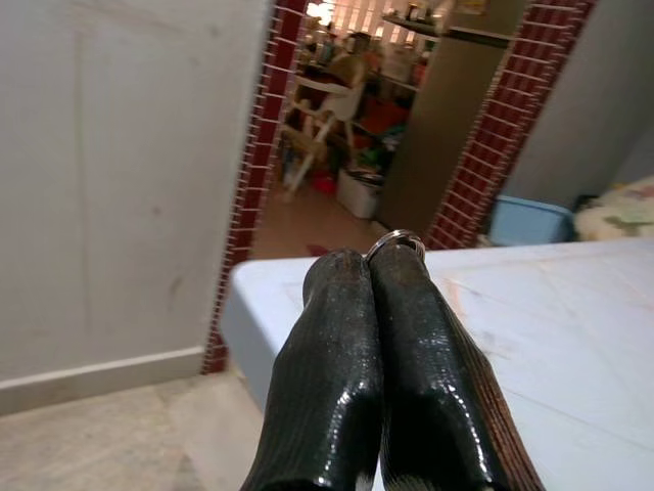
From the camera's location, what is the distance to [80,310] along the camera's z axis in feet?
2.837

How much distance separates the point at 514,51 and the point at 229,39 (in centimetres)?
93.4

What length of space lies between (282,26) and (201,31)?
0.504ft

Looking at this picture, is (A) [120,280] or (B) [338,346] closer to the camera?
(B) [338,346]

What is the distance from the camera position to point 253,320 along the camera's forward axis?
0.799 ft

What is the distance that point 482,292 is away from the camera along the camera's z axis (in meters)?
0.338

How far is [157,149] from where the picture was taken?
81.1cm

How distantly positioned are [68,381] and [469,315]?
938 mm

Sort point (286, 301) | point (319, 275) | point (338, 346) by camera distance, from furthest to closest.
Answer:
point (286, 301)
point (319, 275)
point (338, 346)

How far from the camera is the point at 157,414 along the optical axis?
3.184ft

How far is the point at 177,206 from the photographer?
873 mm

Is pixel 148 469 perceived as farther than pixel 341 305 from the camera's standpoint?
Yes

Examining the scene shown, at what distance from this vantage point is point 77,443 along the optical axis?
2.828 ft

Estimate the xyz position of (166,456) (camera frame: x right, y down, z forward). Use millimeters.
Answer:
(-346, 462, 890)

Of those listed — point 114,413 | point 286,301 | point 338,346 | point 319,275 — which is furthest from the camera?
point 114,413

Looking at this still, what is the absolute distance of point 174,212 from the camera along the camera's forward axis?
34.46 inches

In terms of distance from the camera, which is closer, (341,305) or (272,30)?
(341,305)

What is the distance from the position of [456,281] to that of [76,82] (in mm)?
713

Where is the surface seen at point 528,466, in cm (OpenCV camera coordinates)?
(2.7, 3.0, 5.6)

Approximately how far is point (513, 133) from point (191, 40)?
101.8 centimetres

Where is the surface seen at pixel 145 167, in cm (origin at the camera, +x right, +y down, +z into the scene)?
(-35.6, -14.5, 81.3)

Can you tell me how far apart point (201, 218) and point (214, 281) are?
0.177m

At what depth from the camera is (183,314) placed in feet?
3.313
